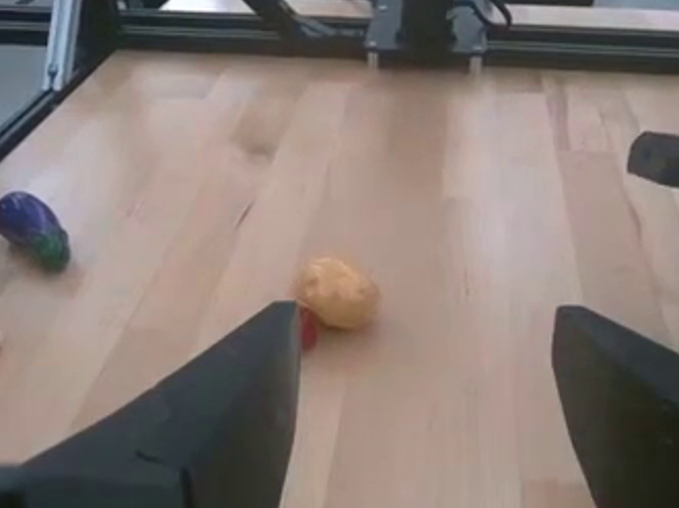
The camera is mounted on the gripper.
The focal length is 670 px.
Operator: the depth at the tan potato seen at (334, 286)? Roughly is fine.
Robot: About 15 in.
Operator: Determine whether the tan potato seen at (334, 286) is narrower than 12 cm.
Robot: yes
